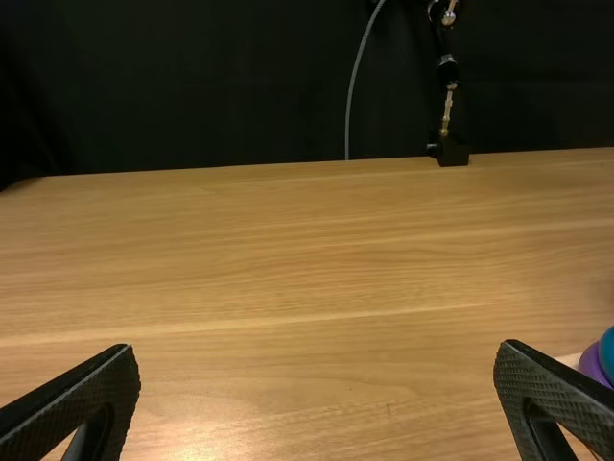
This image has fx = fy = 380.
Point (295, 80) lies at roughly 632 millimeters from the camera.
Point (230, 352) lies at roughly 282 millimeters from the camera.
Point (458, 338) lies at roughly 289 millimeters from the camera.
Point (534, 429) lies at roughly 67 millimeters from the camera.
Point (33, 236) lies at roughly 432 millimeters from the camera.
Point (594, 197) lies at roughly 486 millimeters from the camera.
